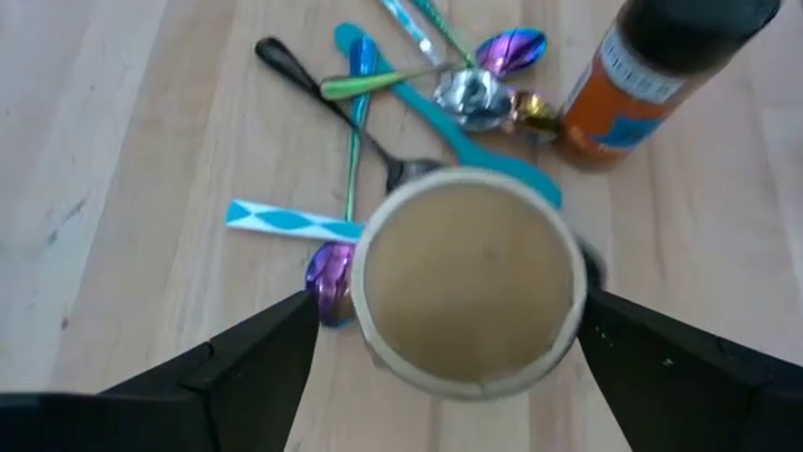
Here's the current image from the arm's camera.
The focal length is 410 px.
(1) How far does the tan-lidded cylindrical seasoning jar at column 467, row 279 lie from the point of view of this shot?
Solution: The camera is 102 mm from the tan-lidded cylindrical seasoning jar at column 467, row 279.
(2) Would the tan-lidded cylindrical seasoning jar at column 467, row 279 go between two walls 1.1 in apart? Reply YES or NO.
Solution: NO.
